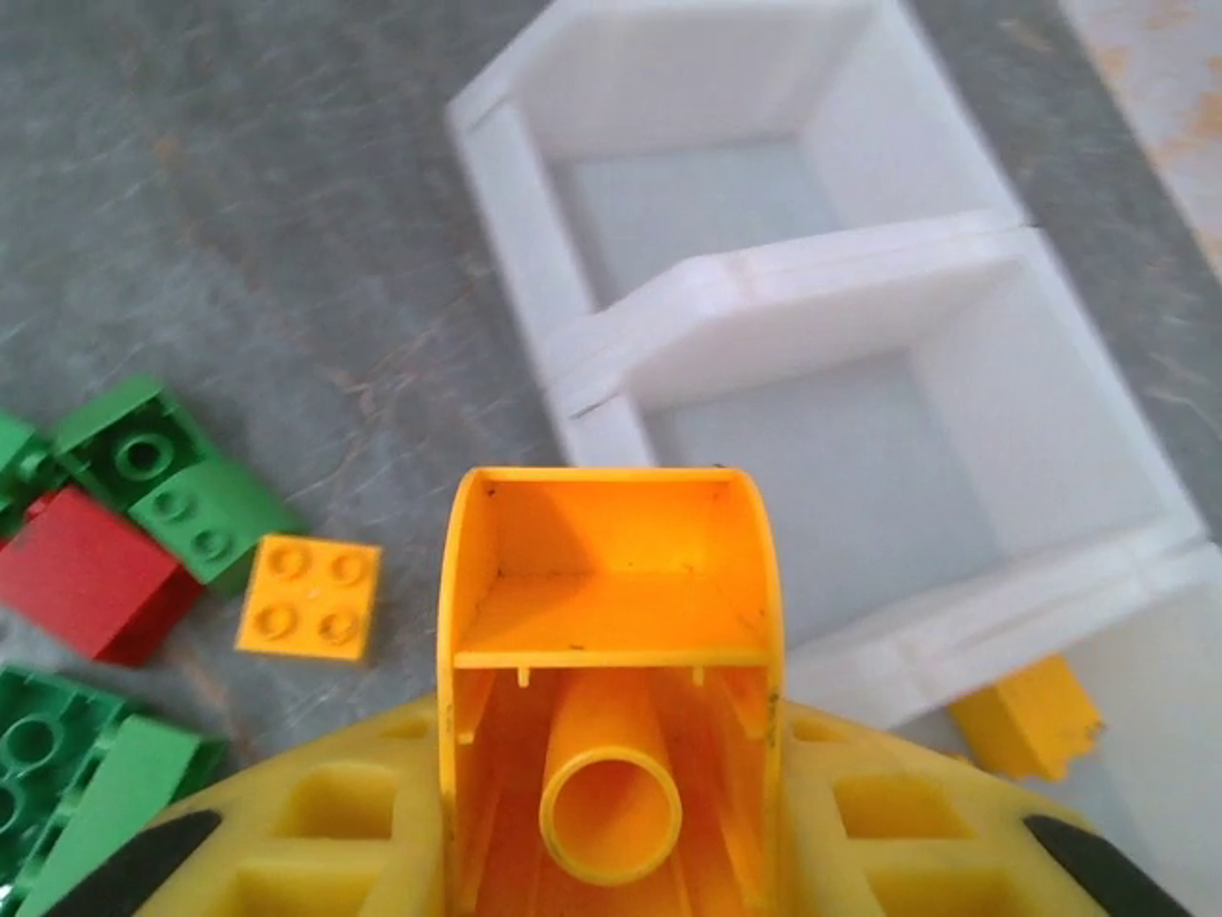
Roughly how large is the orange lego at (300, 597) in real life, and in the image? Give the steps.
Physical span ≈ 3.3 cm
Opposite edges: (248, 590), (373, 607)
Span in pixels = sqrt((373 - 248)^2 + (607 - 590)^2) = 126 px
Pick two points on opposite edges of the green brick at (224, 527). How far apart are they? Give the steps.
Physical span ≈ 3.2 cm
Opposite edges: (173, 478), (253, 554)
Span in pixels = sqrt((253 - 173)^2 + (554 - 478)^2) = 110 px
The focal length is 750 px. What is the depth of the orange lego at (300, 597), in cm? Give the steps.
Depth = focal length * physical span / span in pixels = 750 * 3.3 / 126 = 19.6 cm
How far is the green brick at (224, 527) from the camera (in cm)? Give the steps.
Depth = focal length * physical span / span in pixels = 750 * 3.2 / 110 = 21.8 cm
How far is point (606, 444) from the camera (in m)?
0.24
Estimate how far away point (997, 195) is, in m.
0.27
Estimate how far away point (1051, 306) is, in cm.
25.8
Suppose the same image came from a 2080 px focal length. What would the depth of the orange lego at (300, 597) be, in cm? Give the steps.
Depth = focal length * physical span / span in pixels = 2080 * 3.3 / 126 = 54.5 cm
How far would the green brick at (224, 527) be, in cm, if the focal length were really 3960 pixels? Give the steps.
Depth = focal length * physical span / span in pixels = 3960 * 3.2 / 110 = 115.2 cm
